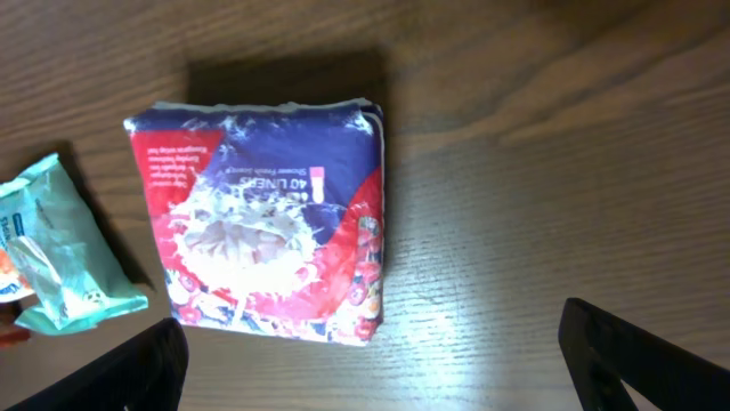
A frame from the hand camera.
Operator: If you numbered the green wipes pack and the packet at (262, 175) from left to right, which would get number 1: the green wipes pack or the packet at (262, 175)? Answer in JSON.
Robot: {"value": "the green wipes pack"}
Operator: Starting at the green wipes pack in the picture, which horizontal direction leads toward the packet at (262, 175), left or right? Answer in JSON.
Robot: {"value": "right"}
